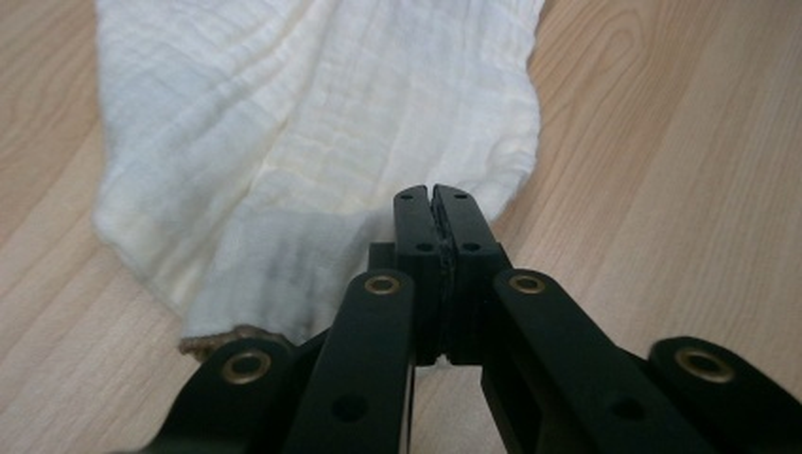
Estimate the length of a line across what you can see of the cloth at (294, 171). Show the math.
Actual span ≈ 12.8 cm
Edges: (106, 171), (532, 171)
Apparent span = 532 − 106 = 426 px
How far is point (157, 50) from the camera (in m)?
0.133
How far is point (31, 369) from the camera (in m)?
0.111
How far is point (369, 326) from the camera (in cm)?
6.4
